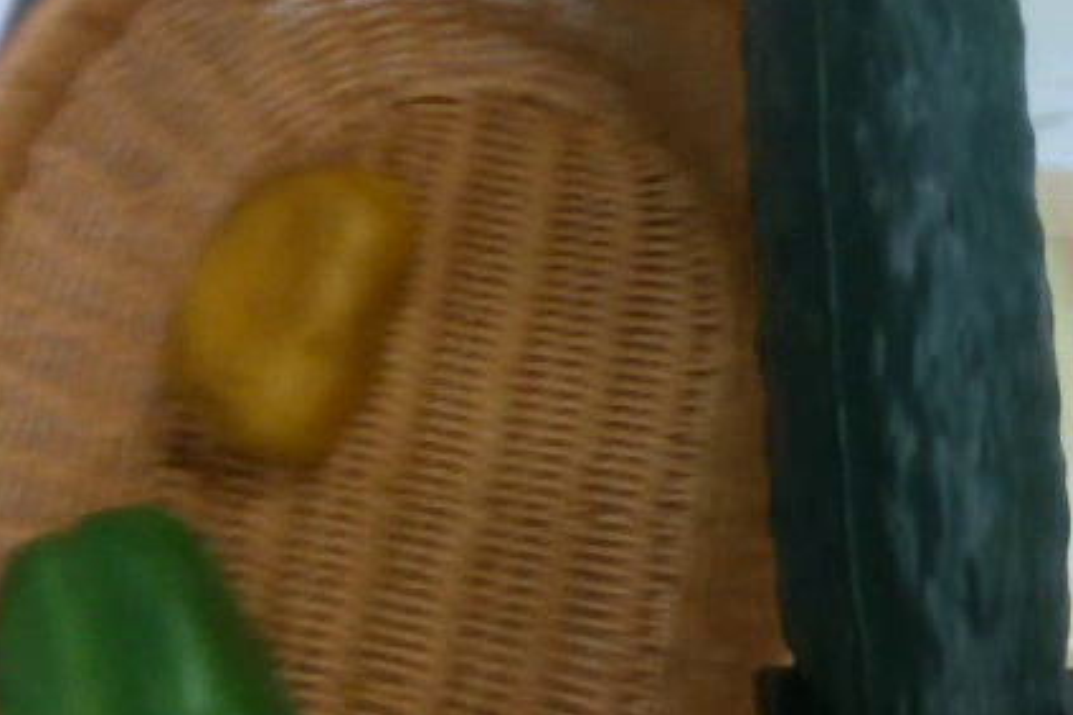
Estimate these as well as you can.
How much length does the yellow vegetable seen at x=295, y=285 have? 3.3 inches
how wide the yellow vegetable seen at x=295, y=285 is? 2.2 inches
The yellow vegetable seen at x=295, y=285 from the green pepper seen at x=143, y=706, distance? 4.9 inches
